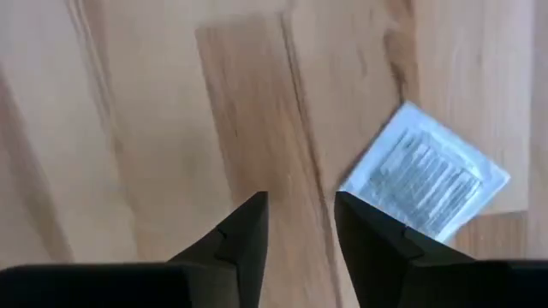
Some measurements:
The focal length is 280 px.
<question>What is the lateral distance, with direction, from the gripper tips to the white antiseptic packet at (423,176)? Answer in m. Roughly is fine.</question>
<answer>right: 0.05</answer>
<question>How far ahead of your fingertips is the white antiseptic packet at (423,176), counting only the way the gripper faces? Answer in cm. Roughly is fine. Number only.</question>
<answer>2</answer>
